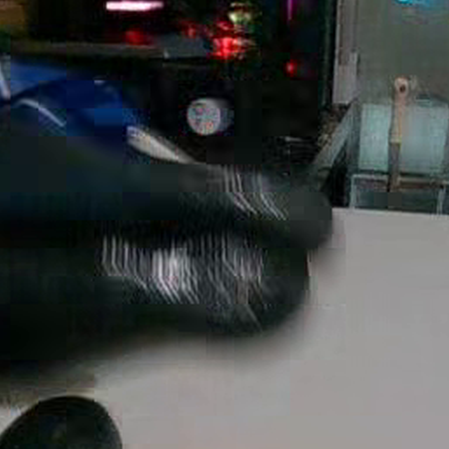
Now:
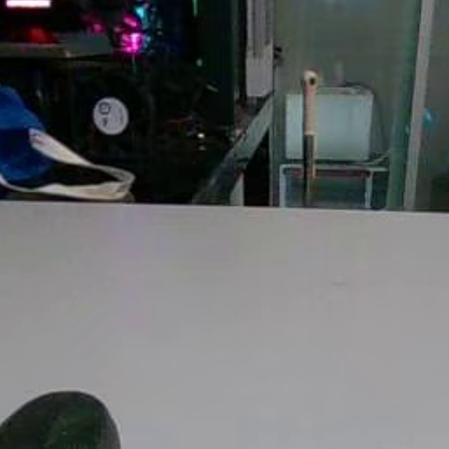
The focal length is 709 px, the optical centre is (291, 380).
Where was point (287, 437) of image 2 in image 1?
[411, 434]
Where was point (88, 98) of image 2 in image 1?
[183, 98]
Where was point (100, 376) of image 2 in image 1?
[216, 364]
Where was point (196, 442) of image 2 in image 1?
[319, 434]
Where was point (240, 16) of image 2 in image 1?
[333, 23]
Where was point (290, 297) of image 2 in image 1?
[397, 298]
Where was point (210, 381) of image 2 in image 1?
[326, 375]
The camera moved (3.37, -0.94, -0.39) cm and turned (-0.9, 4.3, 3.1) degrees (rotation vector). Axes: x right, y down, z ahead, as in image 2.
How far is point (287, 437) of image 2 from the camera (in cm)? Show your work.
Same point in image 1: (411, 434)
Lens distortion: small
Without the rotation = (411, 434) rotated by (0.9, -4.3, -3.1) degrees = (359, 417)
Shift in x = 359 - 287 = 72 px
Pixels from centre = 359 - 291 = 68 px
Depth = (focal length * move right - pixels from centre * move ahead) / shift = (709 * 3.37 - 68 * (-0.39)) / 72 = (2389.33 - (-26.52)) / 72 = 2415.85 / 72 = 33.6 cm
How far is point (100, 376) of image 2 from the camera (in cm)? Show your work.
Same point in image 1: (216, 364)
Lens distortion: small
Without the rotation = (216, 364) rotated by (0.9, -4.3, -3.1) degrees = (161, 358)
Shift in x = 161 - 100 = 61 px
Pixels from centre = 161 - 291 = -130 px
Depth = (focal length * move right - pixels from centre * move ahead) / shift = (709 * 3.37 - (-130) * (-0.39)) / 61 = (2389.33 - 50.7) / 61 = 2338.63 / 61 = 38.3 cm
